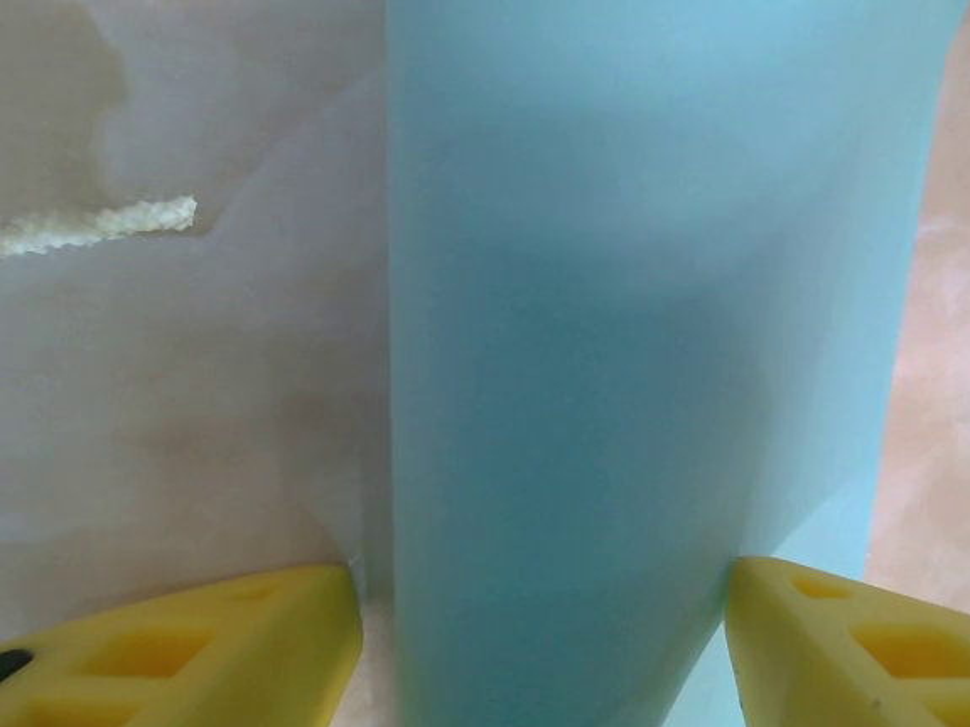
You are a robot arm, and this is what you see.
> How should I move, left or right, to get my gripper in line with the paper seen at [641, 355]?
Right
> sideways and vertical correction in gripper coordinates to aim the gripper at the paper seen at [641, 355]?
Right: 0.014 m, then up: 0.032 m
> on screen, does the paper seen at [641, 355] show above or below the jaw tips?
Above
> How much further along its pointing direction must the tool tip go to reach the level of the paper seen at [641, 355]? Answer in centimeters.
Around 1 centimeter
